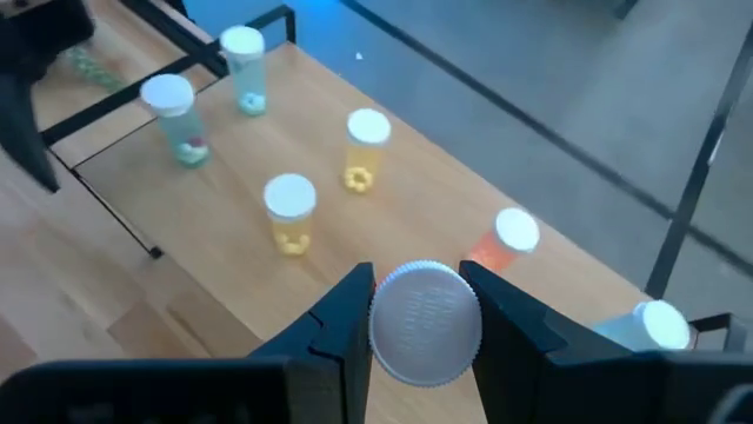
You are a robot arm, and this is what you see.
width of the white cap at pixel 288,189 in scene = 2.7 centimetres.
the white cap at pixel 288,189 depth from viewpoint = 20.1 centimetres.
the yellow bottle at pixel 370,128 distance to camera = 23.0 centimetres.
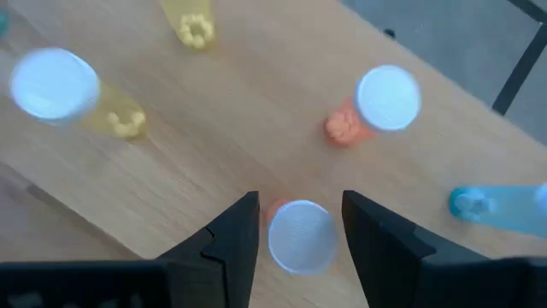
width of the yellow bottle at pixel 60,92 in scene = 2.1 centimetres.
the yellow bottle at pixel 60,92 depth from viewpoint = 9.9 centimetres.
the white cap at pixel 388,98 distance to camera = 11.0 centimetres.
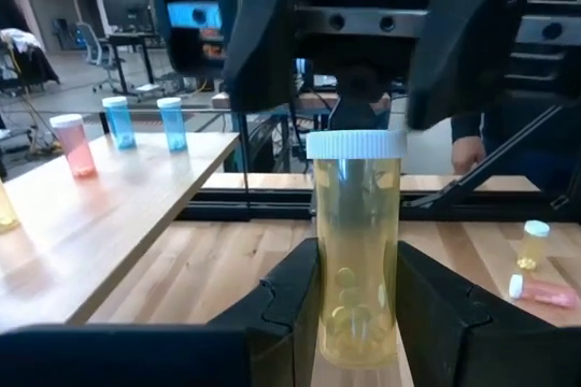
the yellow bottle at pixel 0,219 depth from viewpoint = 26.3 centimetres.
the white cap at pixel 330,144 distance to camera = 8.8 centimetres.
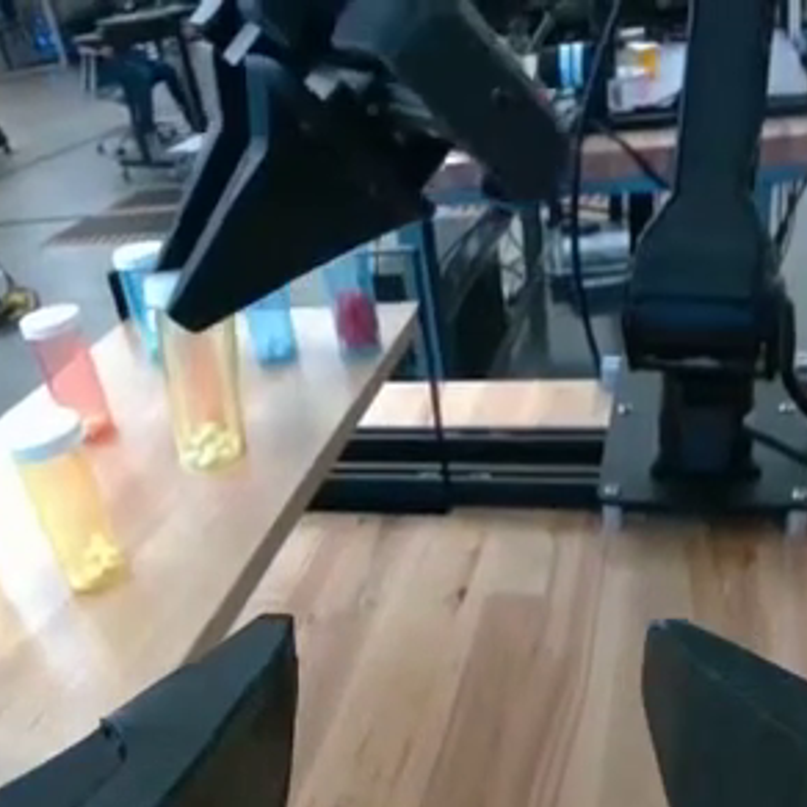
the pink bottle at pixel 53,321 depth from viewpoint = 39.6 centimetres.
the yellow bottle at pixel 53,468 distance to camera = 29.2 centimetres.
